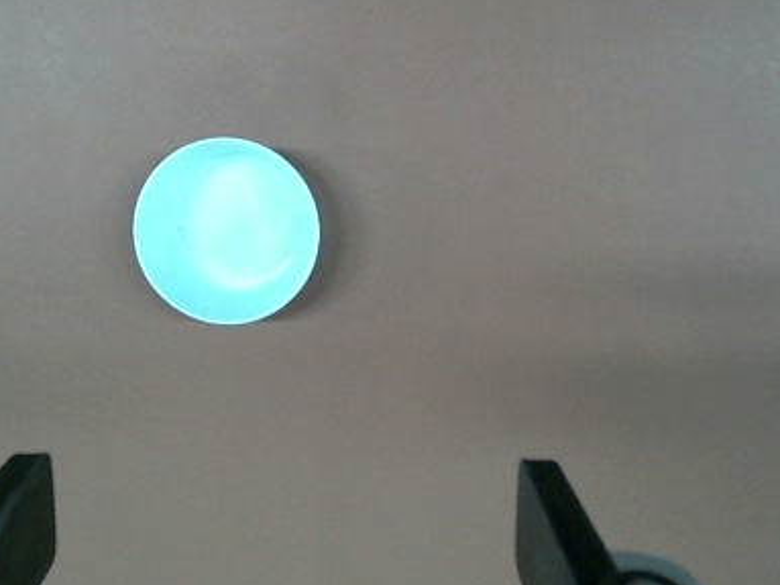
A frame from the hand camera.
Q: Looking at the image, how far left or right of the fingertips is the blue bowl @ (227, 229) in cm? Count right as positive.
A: -6.7
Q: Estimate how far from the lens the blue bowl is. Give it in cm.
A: 54.2
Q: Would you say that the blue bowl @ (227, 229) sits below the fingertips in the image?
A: no
